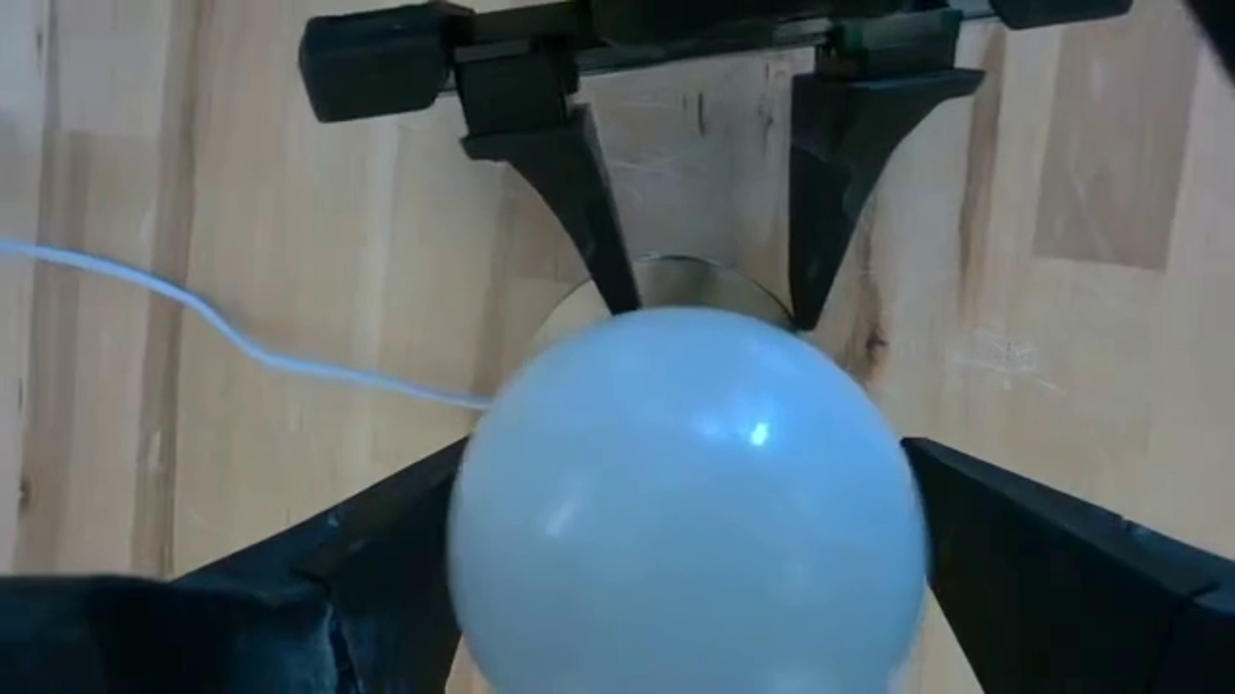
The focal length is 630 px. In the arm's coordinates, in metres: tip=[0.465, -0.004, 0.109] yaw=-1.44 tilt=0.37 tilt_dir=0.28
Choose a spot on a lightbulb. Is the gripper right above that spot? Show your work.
Lightbulb: at (684, 504)
Going straight down, the gripper lands at: (680, 461)
Error right in the picture ≈ -0.001 m
Error up in the picture ≈ 0.001 m
Picture right, in the arm's axes = (cos(yaw), sin(yaw)) = (cos(-1.44), sin(-1.44)) = (0.130, -0.991)
Picture up, in the arm's axes = (-sin(yaw), cos(yaw)) = (0.991, 0.130)
Move = error right × picture right + error up × picture up = -0.001 × (0.130, -0.991) + 0.001 × (0.991, 0.130) = (0.001, 0.001) m
New position = tip + move = (0.465, -0.004) + (0.001, 0.001) = (0.466, -0.003) m
Distance to move = √(0.001² + 0.001²) = 0.001 m
Lined up (within 0.02 m)? 0.001 < 0.02, so yes
